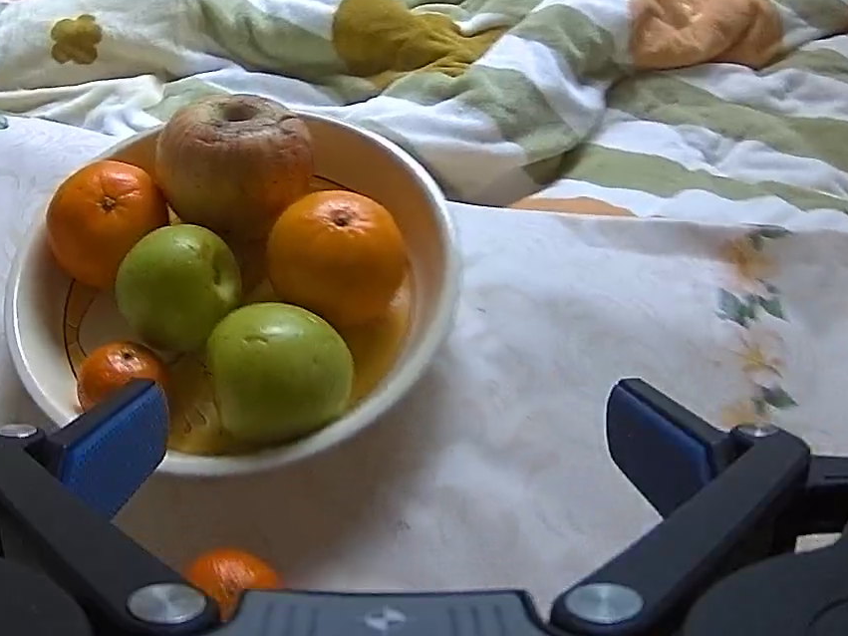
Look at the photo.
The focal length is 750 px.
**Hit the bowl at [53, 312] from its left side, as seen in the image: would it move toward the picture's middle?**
yes

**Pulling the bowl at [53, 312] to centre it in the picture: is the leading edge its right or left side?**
right

